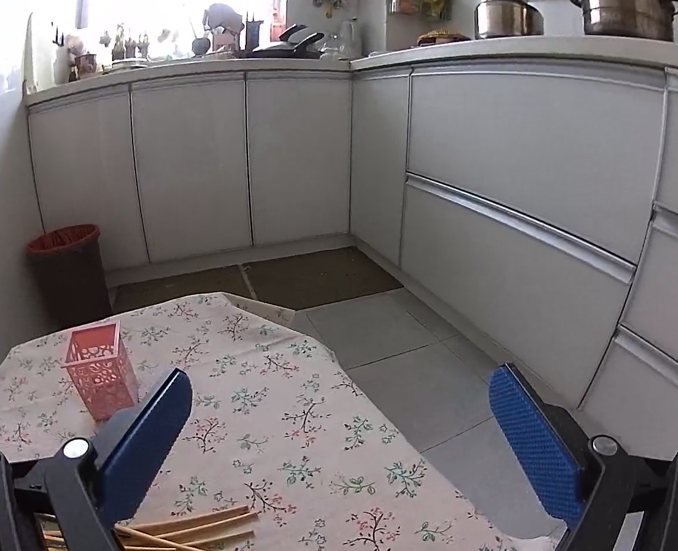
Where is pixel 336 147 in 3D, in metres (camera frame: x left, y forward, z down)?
(0.009, 1.326, -0.486)

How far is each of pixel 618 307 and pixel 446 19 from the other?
1.533 metres

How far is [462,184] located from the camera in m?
0.838

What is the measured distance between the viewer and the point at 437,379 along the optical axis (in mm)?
845

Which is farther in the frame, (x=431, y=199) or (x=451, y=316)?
(x=451, y=316)

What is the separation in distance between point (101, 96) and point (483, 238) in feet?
4.047

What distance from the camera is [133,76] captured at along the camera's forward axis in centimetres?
91.8

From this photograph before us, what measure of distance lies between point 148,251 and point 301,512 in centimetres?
116.3

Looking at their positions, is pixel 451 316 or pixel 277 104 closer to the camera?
pixel 451 316

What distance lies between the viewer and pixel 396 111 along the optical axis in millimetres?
1023

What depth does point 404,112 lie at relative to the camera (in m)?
0.992

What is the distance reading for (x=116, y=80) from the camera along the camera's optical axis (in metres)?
0.892

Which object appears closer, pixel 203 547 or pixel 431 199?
pixel 203 547

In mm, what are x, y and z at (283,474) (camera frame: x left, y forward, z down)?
(59, 338, 209)

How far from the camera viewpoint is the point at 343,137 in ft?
4.321

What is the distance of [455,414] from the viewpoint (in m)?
0.736

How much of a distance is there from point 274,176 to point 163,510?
3.834 feet

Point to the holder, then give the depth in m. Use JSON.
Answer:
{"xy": [102, 372], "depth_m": 0.345}

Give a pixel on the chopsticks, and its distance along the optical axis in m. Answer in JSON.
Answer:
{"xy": [183, 543], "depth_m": 0.249}
